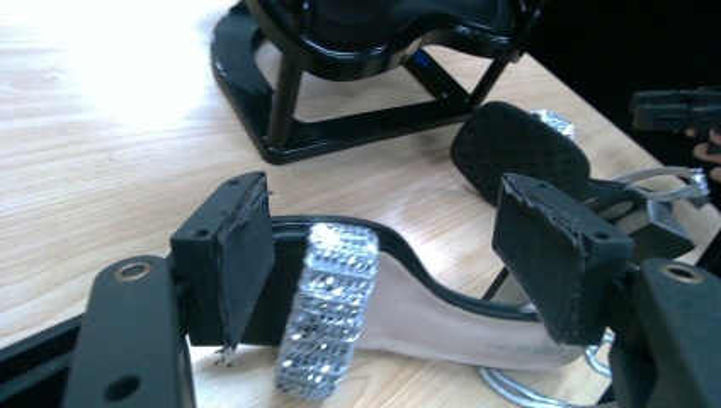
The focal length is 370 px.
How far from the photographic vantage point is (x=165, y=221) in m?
0.238

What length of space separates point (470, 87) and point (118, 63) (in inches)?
15.20

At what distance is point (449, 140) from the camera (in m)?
0.392

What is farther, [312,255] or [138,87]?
[138,87]

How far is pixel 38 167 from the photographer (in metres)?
0.232

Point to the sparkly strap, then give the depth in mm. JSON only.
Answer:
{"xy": [332, 306], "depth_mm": 152}

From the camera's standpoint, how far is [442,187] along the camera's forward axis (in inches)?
13.47

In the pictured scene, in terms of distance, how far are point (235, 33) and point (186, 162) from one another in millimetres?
170

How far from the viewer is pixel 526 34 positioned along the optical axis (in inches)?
13.24

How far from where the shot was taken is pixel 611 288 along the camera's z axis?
7.4 cm

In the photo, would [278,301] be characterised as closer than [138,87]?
Yes

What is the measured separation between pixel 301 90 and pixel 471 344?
10.67 inches

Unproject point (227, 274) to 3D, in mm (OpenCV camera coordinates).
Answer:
(-28, 15, 77)

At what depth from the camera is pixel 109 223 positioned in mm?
226

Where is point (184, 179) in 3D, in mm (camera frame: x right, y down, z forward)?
(-125, -18, 261)

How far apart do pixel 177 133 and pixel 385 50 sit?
0.169 m

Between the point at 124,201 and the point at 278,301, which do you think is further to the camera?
the point at 124,201

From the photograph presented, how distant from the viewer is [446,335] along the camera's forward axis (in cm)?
20.8
